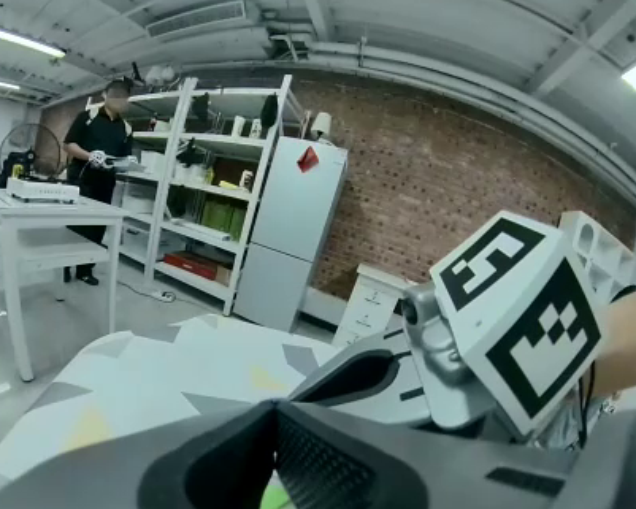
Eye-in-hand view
straight-line distance the spot at 149,170 to the spot at 294,302 (meters): 1.90
real distance the spot at 156,420 to the spot at 402,248 (meters): 2.30
pixel of the white fridge: 287,233
